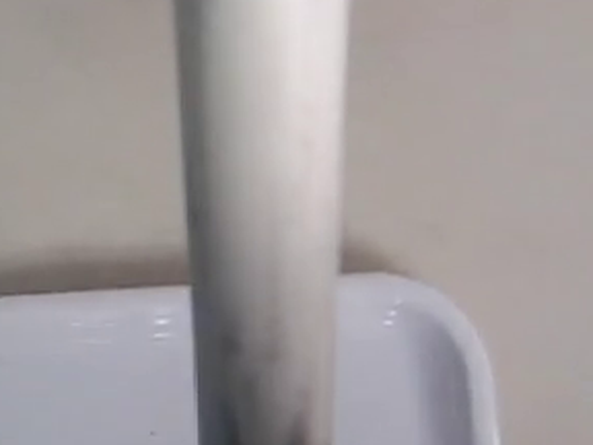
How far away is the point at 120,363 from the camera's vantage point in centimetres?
29.1

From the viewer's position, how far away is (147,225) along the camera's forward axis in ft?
0.954

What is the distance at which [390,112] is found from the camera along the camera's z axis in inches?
11.21

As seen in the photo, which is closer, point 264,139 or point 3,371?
point 264,139

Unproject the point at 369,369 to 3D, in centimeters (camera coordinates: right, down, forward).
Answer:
(2.0, 4.1, 28.4)

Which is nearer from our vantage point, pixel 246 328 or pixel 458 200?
pixel 246 328

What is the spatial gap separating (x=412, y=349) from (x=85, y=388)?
0.095m

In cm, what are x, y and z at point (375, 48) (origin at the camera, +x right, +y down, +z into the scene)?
(2.2, -4.8, 28.5)

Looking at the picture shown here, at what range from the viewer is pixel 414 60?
284 mm

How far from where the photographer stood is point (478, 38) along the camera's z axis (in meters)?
0.283

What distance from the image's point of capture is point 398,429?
0.933 feet

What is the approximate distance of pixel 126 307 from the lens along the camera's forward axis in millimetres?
287

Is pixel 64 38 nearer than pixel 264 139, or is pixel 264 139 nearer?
pixel 264 139

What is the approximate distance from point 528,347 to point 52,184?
0.143 m

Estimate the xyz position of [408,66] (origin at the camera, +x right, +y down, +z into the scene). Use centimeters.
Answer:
(3.1, -4.3, 28.4)

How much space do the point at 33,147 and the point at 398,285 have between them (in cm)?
11.2

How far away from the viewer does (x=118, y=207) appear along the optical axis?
292 millimetres

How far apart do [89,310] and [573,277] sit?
13.5 cm

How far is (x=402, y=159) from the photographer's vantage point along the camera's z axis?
0.934 feet

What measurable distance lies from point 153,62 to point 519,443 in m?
0.148

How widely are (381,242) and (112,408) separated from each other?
9.2cm
